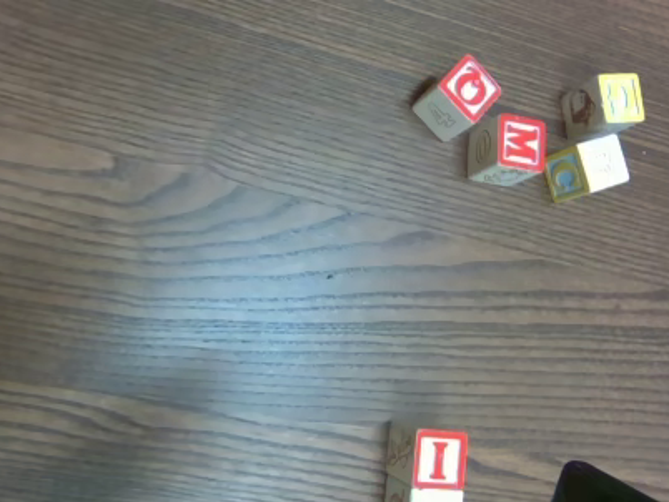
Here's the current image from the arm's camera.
Does the red-faced block @ (455, 102) measure less than 1.4 cm from side to side? -> no
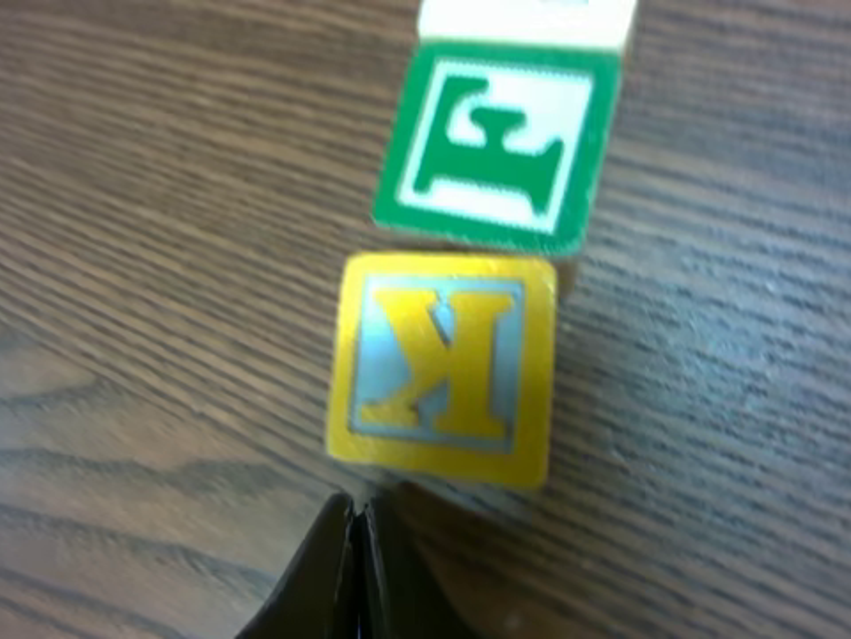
Does the green block measure less than 1 cm from side to side? -> no
